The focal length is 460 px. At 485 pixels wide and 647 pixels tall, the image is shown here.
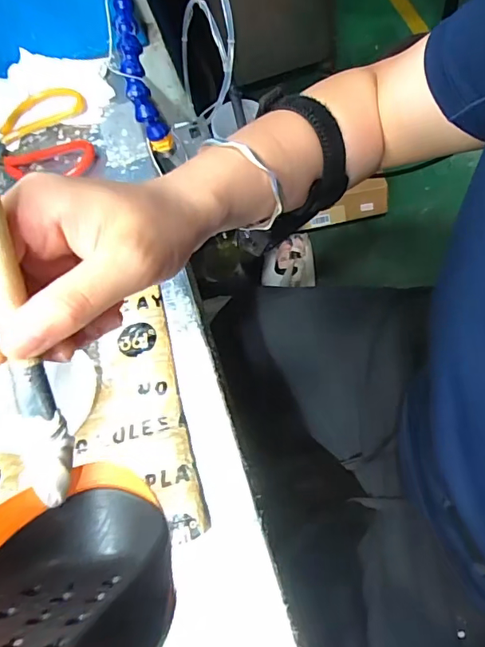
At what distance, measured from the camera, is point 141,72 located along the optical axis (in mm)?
479

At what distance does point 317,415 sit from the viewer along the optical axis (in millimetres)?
544

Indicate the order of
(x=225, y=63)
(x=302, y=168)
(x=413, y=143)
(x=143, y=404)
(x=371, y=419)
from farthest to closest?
(x=225, y=63), (x=371, y=419), (x=143, y=404), (x=413, y=143), (x=302, y=168)

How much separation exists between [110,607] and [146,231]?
0.418 feet

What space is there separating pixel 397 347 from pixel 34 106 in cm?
50.2

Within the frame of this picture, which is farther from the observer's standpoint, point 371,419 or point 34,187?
point 371,419

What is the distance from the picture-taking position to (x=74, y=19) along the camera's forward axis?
22.59 inches

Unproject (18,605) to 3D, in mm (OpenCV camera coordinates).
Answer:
(-74, 96, 193)

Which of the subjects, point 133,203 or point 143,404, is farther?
point 143,404

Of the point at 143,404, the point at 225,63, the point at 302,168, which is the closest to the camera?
the point at 302,168

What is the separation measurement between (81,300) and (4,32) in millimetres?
556

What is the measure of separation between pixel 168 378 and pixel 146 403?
0.086 feet

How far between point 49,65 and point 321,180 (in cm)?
49.1

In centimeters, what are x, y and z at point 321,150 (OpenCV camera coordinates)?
(5.2, -11.1, 27.7)

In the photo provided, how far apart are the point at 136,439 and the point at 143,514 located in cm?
19.7

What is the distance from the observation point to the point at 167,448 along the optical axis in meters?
0.404

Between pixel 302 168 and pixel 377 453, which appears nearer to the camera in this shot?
pixel 302 168

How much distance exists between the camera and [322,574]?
529mm

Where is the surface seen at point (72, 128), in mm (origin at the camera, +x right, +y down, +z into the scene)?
(-194, -241, 584)

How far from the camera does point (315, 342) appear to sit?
525 mm

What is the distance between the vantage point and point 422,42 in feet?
0.892

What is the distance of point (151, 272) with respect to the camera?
0.195m

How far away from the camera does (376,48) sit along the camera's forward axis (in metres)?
1.758
